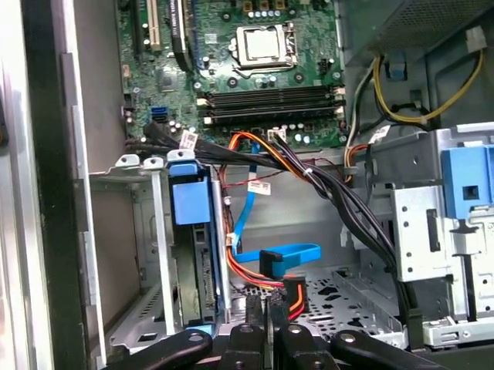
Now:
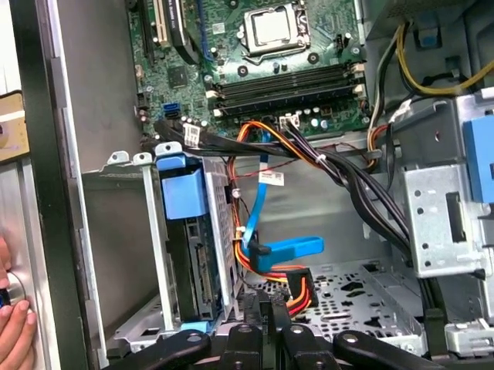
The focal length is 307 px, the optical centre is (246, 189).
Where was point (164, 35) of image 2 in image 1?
[157, 39]
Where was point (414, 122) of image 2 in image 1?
[395, 146]
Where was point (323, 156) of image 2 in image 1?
[310, 170]
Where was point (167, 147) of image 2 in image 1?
[180, 154]
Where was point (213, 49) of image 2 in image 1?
[205, 58]
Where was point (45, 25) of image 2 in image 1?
[59, 20]
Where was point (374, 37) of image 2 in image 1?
[353, 65]
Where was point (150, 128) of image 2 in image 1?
[135, 130]
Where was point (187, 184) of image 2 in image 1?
[197, 191]
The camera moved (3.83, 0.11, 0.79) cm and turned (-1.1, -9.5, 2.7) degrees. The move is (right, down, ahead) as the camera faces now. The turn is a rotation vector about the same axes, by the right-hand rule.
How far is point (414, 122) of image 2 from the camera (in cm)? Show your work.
In image 1: (395, 146)
Lens distortion: small
Corrected for the turn = (395, 146) rotated by (1.1, 9.5, -2.7) degrees = (462, 126)
Shift in x = 462 - 414 = 48 px
Pixels from centre = 462 - 246 = 216 px
Depth = (focal length * move right - pixels from centre * move ahead) / shift = (307 * 3.83 - 216 * 0.79) / 48 = (1175.81 - 170.64) / 48 = 1005.17 / 48 = 20.9 cm
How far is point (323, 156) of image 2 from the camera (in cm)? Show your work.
In image 1: (310, 170)
Lens distortion: small
Corrected for the turn = (310, 170) rotated by (1.1, 9.5, -2.7) degrees = (364, 159)
Shift in x = 364 - 323 = 41 px
Pixels from centre = 364 - 246 = 118 px
Depth = (focal length * move right - pixels from centre * move ahead) / shift = (307 * 3.83 - 118 * 0.79) / 41 = (1175.81 - 93.22) / 41 = 1082.59 / 41 = 26.4 cm
